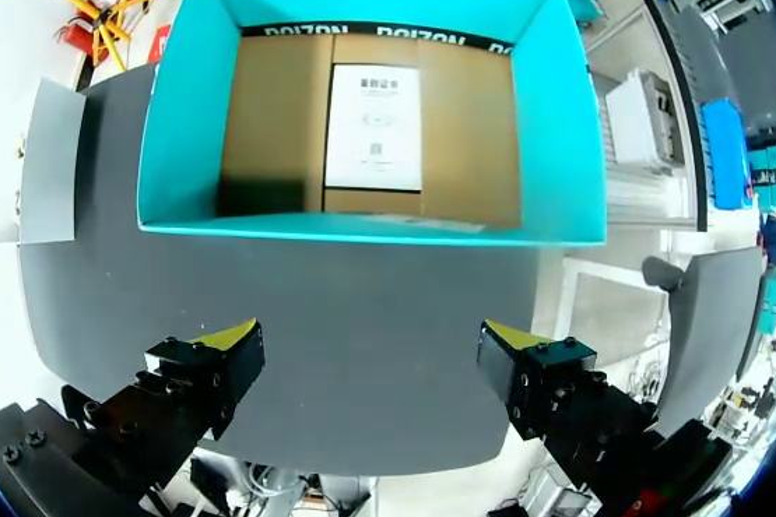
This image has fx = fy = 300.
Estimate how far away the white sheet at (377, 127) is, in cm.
36.6
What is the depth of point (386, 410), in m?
0.356
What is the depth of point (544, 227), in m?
0.291
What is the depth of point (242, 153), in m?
0.341
